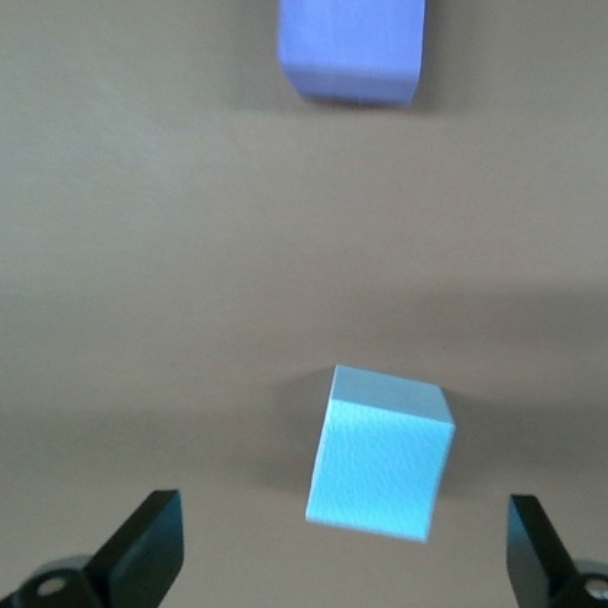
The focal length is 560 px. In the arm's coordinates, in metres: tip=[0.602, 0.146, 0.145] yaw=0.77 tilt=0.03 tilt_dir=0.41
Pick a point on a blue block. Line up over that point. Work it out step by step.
Blue block: pixel (388, 430)
Going straight down, the gripper lands at: (355, 408)
Offset right in the image ≈ 0.016 m
Offset up in the image ≈ -0.011 m
Image right, in the arm's axes = (cos(yaw), sin(yaw)) = (cos(0.77), sin(0.77)) = (0.718, 0.696)
Image up, in the arm's axes = (-sin(yaw), cos(yaw)) = (-0.696, 0.718)
Move = offset right × image right + offset up × image up = 0.016 × (0.718, 0.696) + (-0.011) × (-0.696, 0.718) = (0.019, 0.003) m
Goal = tip + move = (0.602, 0.146) + (0.019, 0.003) = (0.621, 0.149) m
Distance to move = √(0.019² + 0.003²) = 0.019 m
Lined up before the move (within 0.02 m)? 0.019 < 0.02, so yes
